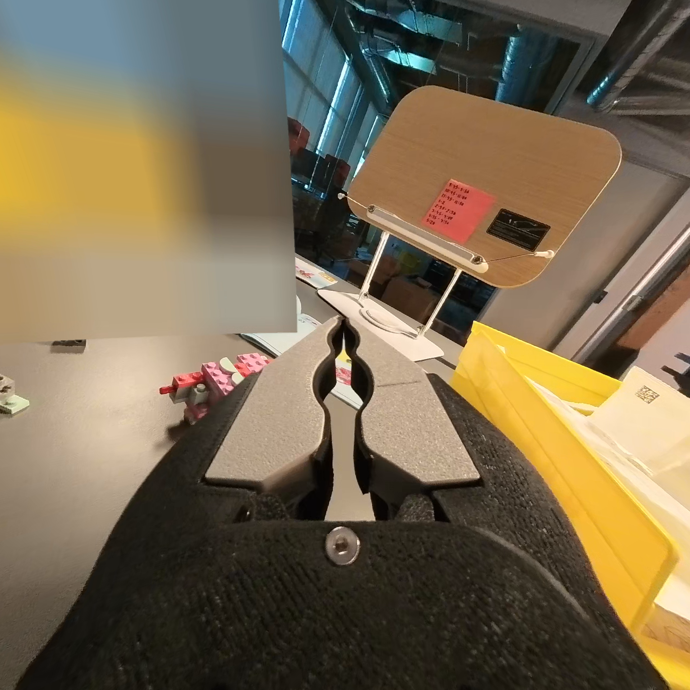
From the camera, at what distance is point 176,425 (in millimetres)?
181

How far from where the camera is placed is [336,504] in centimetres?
18.1

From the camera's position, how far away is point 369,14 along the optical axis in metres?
3.322

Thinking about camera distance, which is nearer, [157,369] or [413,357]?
[157,369]

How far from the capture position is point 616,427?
0.255 m

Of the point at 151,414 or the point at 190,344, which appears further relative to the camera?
the point at 190,344

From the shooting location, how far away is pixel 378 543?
0.050 m

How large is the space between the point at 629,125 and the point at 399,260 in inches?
107.36

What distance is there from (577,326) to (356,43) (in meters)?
4.771

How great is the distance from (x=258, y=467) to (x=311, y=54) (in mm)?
5707

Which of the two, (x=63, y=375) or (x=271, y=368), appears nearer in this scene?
(x=271, y=368)

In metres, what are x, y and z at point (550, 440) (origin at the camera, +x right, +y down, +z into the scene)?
(0.130, 0.061, 0.184)

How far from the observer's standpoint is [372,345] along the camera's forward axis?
11.1 centimetres

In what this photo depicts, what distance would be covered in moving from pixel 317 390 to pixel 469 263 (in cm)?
38.6

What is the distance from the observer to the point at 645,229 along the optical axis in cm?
305.3

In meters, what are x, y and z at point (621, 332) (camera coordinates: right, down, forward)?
(2.146, -0.093, 2.244)

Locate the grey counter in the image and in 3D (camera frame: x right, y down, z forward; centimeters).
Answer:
[93,429], at (-13.7, 4.6, 15.8)

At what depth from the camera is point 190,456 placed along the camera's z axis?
0.070 meters
